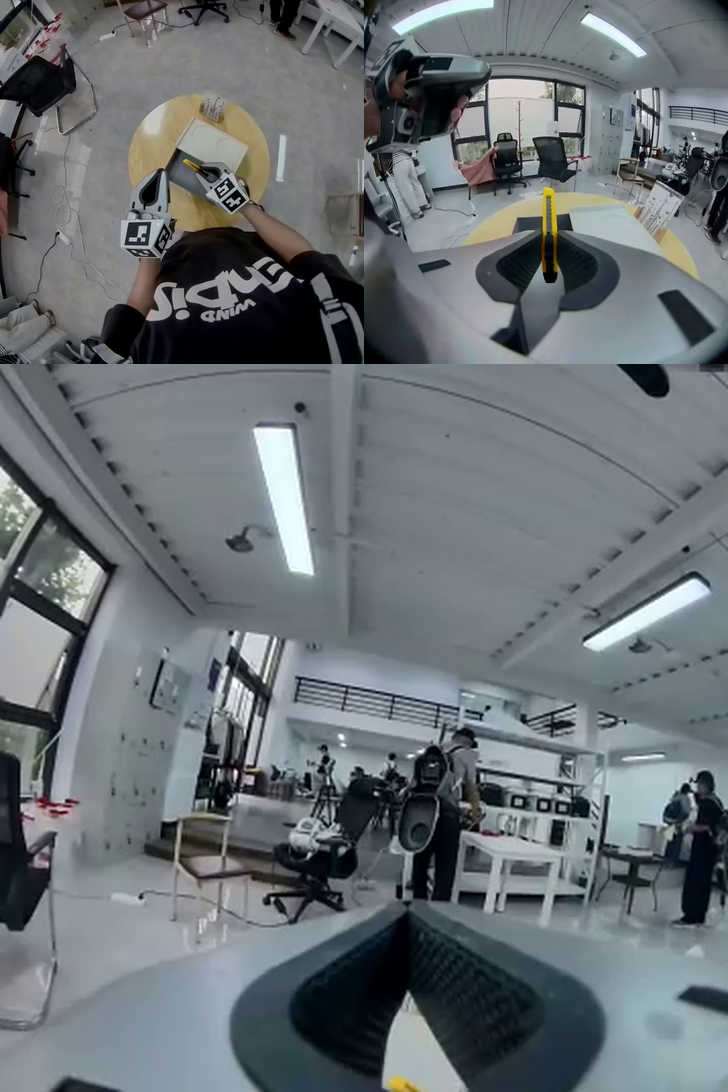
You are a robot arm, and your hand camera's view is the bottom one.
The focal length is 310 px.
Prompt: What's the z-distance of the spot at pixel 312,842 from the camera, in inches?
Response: 80

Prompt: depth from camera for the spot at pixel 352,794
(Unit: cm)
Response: 254

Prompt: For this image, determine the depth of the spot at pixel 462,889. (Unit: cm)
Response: 280

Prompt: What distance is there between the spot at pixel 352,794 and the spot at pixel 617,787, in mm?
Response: 5174

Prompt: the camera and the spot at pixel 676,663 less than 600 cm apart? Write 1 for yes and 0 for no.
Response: 1

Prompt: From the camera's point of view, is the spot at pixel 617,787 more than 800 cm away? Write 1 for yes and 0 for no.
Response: 0

